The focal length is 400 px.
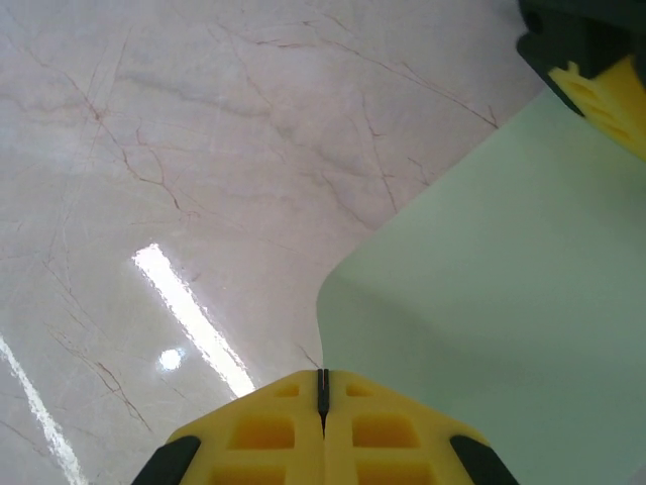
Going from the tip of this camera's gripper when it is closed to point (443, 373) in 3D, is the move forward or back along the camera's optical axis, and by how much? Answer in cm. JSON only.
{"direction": "forward", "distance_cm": 3.4}

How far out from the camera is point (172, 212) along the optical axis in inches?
5.81

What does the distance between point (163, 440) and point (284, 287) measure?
0.232ft

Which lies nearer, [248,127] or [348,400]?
[348,400]

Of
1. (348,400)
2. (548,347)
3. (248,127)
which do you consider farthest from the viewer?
(248,127)

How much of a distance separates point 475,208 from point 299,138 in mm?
65

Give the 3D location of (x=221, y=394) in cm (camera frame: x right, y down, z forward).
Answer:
(-3.4, 5.3, 13.9)

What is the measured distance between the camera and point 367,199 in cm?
13.5

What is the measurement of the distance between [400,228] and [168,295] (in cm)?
8.7

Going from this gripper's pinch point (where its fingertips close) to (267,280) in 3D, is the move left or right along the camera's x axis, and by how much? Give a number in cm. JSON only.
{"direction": "left", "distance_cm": 1.9}

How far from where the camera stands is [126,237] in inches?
5.90

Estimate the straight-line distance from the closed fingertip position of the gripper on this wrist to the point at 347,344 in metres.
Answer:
0.041

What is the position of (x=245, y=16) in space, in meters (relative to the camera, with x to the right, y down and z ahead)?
(-0.027, -0.086, 0.148)

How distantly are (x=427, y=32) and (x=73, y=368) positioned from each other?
178mm

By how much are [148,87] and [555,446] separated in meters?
0.188

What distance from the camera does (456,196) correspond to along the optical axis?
0.428 ft

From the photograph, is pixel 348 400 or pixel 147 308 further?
pixel 147 308

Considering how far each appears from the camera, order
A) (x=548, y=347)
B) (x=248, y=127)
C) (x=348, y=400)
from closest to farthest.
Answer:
1. (x=348, y=400)
2. (x=548, y=347)
3. (x=248, y=127)

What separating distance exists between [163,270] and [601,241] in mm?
148

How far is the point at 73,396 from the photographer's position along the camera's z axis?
14.9 cm

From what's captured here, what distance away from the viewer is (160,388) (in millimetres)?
143

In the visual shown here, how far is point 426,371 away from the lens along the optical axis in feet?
0.420

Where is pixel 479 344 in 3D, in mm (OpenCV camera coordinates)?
(51, 32, 126)

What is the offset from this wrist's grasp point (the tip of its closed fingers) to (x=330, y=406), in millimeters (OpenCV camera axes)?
(1, -6, -21)

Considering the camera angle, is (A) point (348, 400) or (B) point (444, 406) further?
(B) point (444, 406)

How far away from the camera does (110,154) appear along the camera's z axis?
15.4 cm

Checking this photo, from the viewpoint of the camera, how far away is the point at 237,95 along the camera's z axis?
5.77 inches
